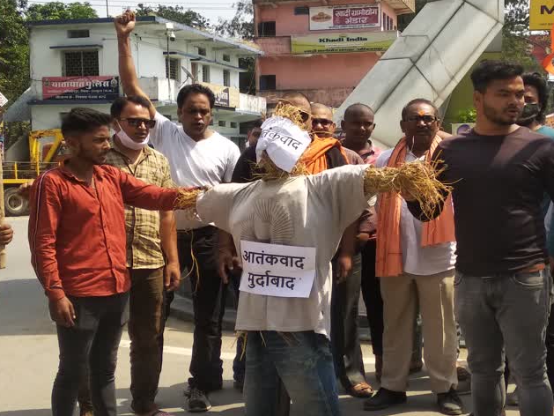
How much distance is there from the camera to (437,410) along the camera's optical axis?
5209mm

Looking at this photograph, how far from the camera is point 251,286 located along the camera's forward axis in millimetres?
3763

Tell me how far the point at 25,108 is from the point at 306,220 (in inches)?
1445

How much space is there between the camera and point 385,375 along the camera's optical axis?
17.4 ft

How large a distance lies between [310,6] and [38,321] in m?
39.9

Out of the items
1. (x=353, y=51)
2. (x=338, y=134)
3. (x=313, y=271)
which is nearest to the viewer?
(x=313, y=271)

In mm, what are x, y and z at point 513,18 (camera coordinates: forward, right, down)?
(34624, 10578, -8466)

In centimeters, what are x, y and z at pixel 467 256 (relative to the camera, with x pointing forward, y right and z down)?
(391, 96, 24)

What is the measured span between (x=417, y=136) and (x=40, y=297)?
6.03 meters

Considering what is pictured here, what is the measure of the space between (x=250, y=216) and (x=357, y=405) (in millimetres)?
2181

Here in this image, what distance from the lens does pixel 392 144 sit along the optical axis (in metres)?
9.37

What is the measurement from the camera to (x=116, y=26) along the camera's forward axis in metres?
5.19

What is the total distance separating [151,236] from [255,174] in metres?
1.30

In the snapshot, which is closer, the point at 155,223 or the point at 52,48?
the point at 155,223

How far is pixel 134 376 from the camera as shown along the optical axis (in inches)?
199

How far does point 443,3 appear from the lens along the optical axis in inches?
397

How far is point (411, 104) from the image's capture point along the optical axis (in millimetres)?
5289

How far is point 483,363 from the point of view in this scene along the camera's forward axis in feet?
12.9

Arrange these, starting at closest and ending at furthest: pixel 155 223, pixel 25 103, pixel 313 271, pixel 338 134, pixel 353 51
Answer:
1. pixel 313 271
2. pixel 155 223
3. pixel 338 134
4. pixel 25 103
5. pixel 353 51

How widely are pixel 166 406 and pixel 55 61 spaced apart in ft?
114

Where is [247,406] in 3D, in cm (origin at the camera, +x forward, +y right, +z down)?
(382, -15, 98)

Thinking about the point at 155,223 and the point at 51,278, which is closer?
the point at 51,278
